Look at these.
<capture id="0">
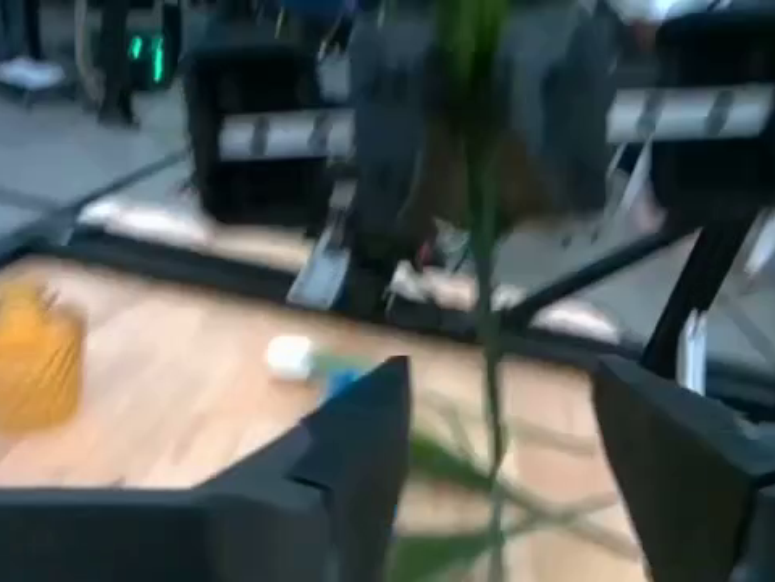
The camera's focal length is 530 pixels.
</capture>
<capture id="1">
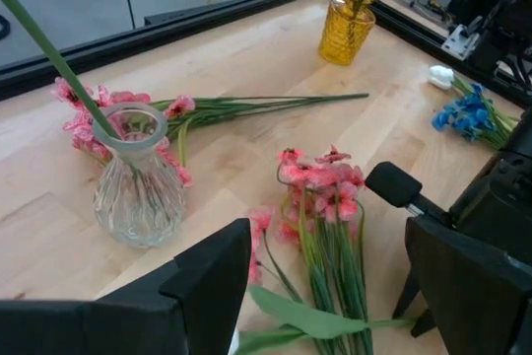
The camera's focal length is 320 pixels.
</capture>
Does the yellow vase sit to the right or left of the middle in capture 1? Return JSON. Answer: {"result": "right"}
